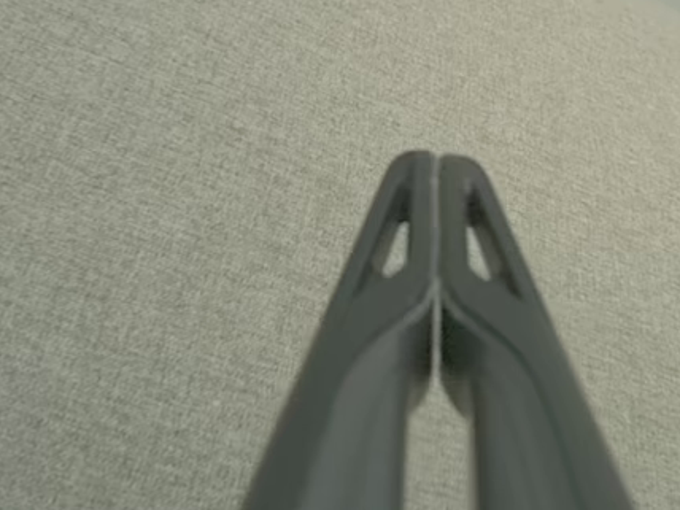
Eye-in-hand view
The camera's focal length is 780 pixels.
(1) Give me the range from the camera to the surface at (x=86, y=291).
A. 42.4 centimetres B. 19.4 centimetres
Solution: B.
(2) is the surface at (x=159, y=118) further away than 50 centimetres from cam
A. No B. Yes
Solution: A.
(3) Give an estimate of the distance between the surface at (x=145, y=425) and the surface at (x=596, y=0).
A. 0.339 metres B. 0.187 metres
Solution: A.
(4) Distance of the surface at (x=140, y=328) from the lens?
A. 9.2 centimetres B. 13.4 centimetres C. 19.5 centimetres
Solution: C.
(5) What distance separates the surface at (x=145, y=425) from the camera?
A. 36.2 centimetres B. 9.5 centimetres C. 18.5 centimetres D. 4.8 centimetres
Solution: C.
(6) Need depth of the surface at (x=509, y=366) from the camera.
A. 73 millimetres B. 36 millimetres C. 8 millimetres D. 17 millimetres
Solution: A.
